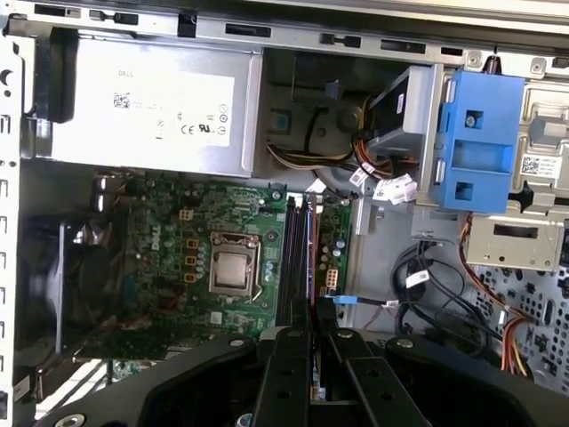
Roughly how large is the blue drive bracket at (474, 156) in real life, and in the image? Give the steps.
Actual span ≈ 8.1 cm
Edges: (468, 210), (485, 74)
Apparent span = √((485 - 468)² + (210 - 74)²) = 137 px
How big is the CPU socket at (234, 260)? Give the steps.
Actual span ≈ 6.5 cm
Edges: (233, 295), (235, 234)
Apparent span = √((235 - 233)² + (295 - 234)²) = 61 px
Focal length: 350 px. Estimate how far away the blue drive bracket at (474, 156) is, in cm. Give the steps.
Distance from the camera = focal length × actual span / apparent span = 350 × 8.1 / 137 = 20.7 cm
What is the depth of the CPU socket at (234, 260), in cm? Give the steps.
Distance from the camera = focal length × actual span / apparent span = 350 × 6.5 / 61 = 37.3 cm
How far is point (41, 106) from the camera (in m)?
0.209
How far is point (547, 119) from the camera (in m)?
0.214
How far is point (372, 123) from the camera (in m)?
0.314
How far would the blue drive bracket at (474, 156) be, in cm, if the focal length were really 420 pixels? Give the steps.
Distance from the camera = focal length × actual span / apparent span = 420 × 8.1 / 137 = 24.8 cm
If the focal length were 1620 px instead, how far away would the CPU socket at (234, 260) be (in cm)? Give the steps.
Distance from the camera = focal length × actual span / apparent span = 1620 × 6.5 / 61 = 172.6 cm
